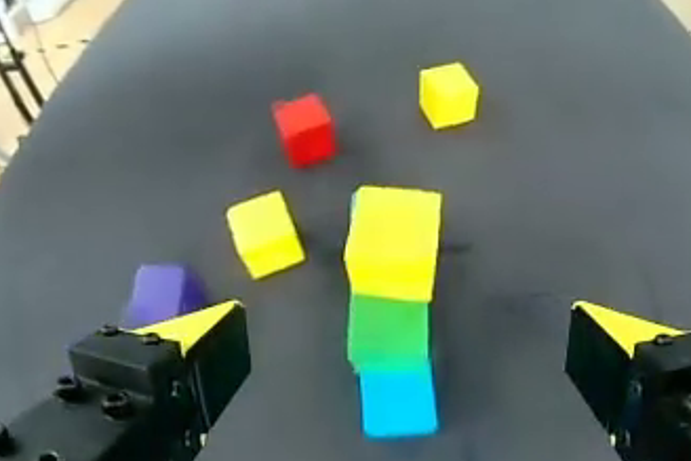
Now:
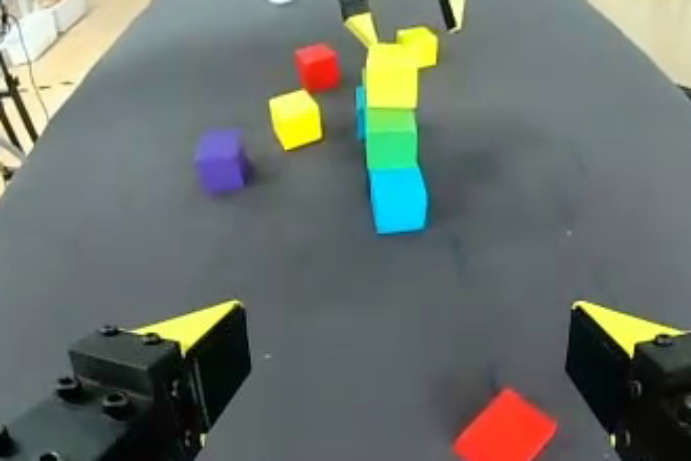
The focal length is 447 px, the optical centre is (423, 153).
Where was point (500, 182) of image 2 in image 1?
[546, 353]
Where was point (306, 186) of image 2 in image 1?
[279, 349]
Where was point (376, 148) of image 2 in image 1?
[365, 361]
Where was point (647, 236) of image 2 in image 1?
out of view
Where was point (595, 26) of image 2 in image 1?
[676, 47]
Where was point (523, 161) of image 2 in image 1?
hidden
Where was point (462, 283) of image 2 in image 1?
out of view
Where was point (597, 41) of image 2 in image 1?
[680, 73]
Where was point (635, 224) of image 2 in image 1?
out of view
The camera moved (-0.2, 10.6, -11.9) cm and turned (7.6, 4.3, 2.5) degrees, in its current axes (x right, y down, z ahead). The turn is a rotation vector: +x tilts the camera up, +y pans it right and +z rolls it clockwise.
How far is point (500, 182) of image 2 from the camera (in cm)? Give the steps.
Match in image 1: (546, 353)
Lens distortion: too large to triangulate
Depth ≈ 31.3 cm
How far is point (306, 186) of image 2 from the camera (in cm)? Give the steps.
Match in image 1: (279, 349)
Lens distortion: too large to triangulate
Depth ≈ 30.0 cm
